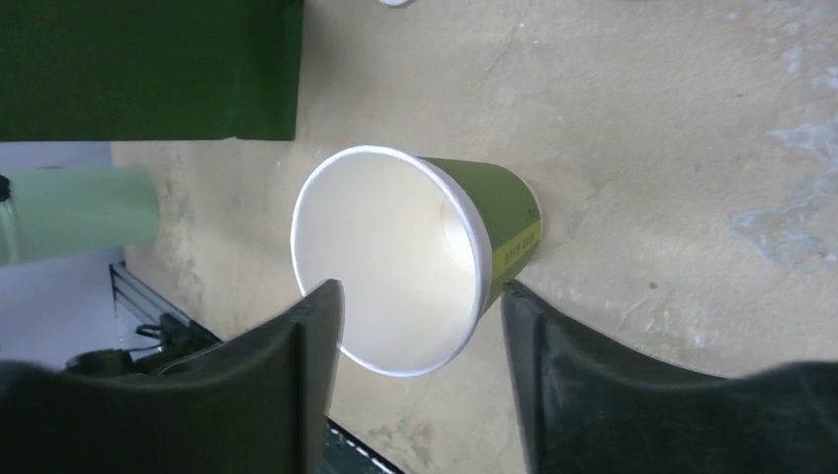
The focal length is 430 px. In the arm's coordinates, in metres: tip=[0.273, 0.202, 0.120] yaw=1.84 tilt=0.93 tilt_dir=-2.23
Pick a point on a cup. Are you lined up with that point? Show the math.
Cup: at (417, 291)
Going straight down, the gripper lands at: (524, 250)
Offset right in the image ≈ -0.042 m
Offset up in the image ≈ -0.022 m
Image right, in the arm's axes = (cos(yaw), sin(yaw)) = (cos(1.84), sin(1.84)) = (-0.266, 0.964)
Image up, in the arm's axes = (-sin(yaw), cos(yaw)) = (-0.964, -0.266)
Move = offset right · image right + offset up · image up = -0.042 · (-0.266, 0.964) + (-0.022) · (-0.964, -0.266) = (0.032, -0.035) m
New position = tip + move = (0.273, 0.202) + (0.032, -0.035) = (0.305, 0.167) m
Distance to move = √(0.032² + (-0.035)²) = 0.047 m
Lined up (within 0.02 m)? 0.047 ≥ 0.02, so no
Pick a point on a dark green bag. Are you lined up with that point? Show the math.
Dark green bag: at (126, 69)
Going straight down, the gripper lands at: (524, 250)
Offset right in the image ≈ -0.212 m
Offset up in the image ≈ 0.097 m
Image right, in the arm's axes = (cos(yaw), sin(yaw)) = (cos(1.84), sin(1.84)) = (-0.266, 0.964)
Image up, in the arm's axes = (-sin(yaw), cos(yaw)) = (-0.964, -0.266)
Move = offset right · image right + offset up · image up = -0.212 · (-0.266, 0.964) + 0.097 · (-0.964, -0.266) = (-0.037, -0.230) m
New position = tip + move = (0.273, 0.202) + (-0.037, -0.230) = (0.236, -0.028) m
Distance to move = √((-0.037)² + (-0.230)²) = 0.233 m
Lined up (within 0.02 m)? 0.233 ≥ 0.02, so no
